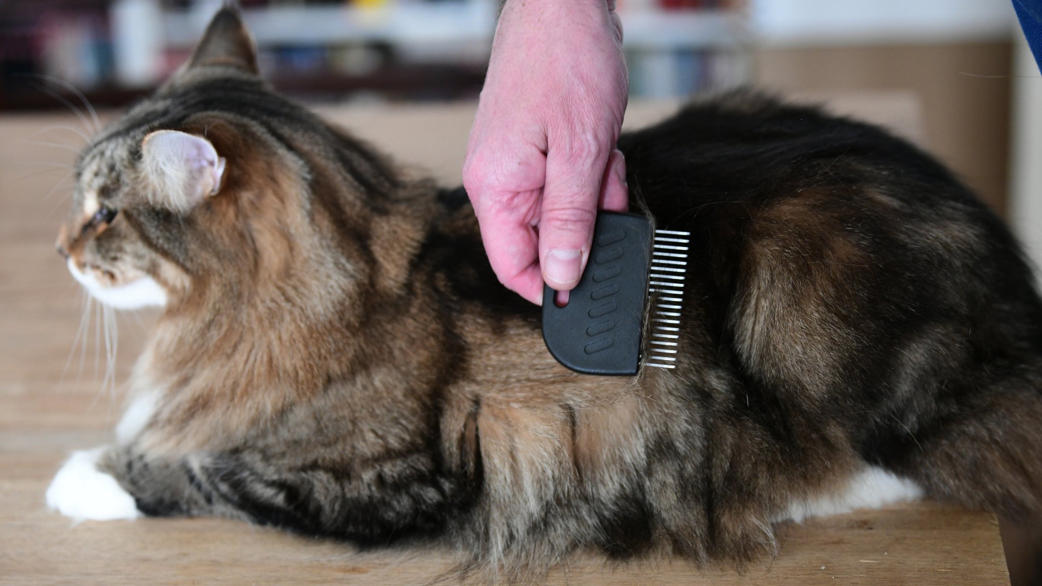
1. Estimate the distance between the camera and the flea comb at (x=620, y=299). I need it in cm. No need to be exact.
44
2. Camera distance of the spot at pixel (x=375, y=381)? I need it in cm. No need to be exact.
49
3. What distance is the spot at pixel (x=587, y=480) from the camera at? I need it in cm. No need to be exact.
48
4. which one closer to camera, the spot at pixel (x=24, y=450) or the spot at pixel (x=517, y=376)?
spot at pixel (x=517, y=376)
